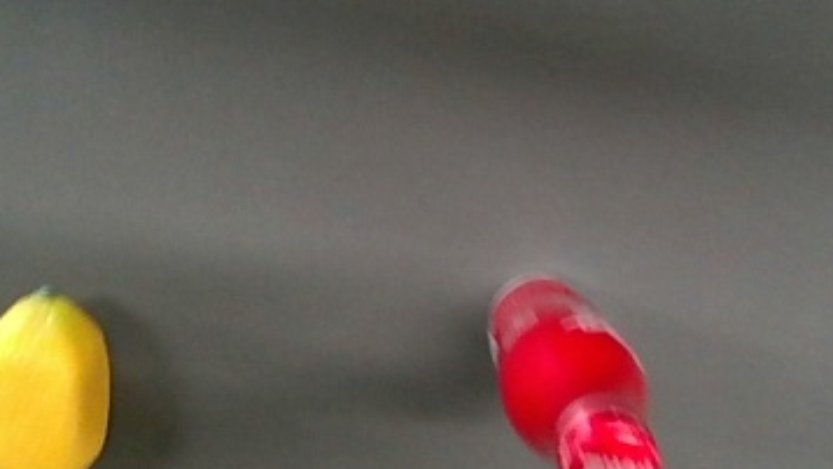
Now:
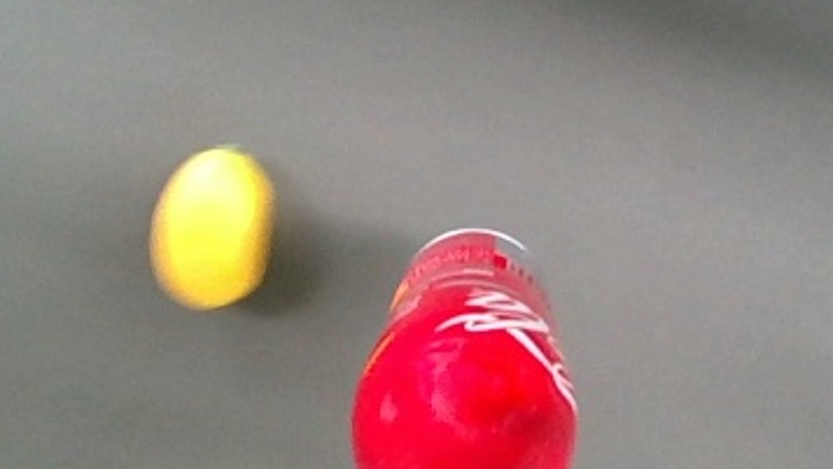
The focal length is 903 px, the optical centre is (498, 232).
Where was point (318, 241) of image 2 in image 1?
[170, 388]
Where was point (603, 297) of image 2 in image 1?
hidden
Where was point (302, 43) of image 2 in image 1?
[120, 154]
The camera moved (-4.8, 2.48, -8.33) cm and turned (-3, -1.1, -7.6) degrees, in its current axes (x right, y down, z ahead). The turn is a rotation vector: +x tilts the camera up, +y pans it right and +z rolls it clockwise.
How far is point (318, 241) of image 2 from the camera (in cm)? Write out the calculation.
In image 1: (170, 388)
Lens distortion: small
With the camera's turn undone = (170, 388) rotated by (3, 1.1, 7.6) degrees = (177, 296)
Disparity in x = 177 - 318 = -141 px
Pixels from centre = 177 - 498 = -321 px
Depth = (focal length * move right - pixels from centre * move ahead) / disparity = (903 * (-4.8) - (-321) * (-8.33)) / (-141) = (-4334.4 - 2673.93) / (-141) = -7008.33 / (-141) = 49.7 cm
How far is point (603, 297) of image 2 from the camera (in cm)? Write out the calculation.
In image 1: hidden, so can't triangulate
Depth by eye ≈ 51.6 cm
